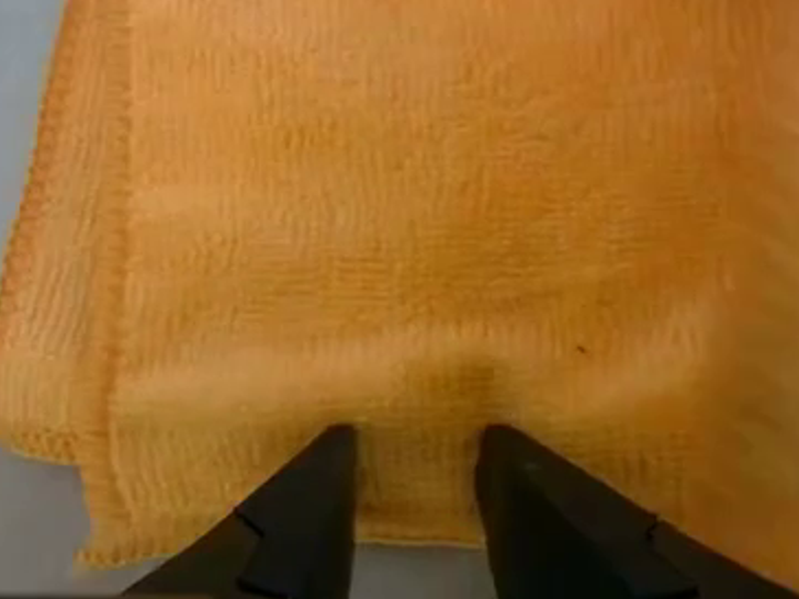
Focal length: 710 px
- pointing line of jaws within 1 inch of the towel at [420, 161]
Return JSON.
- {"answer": false}
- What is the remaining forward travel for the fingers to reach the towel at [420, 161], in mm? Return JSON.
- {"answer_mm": 11}
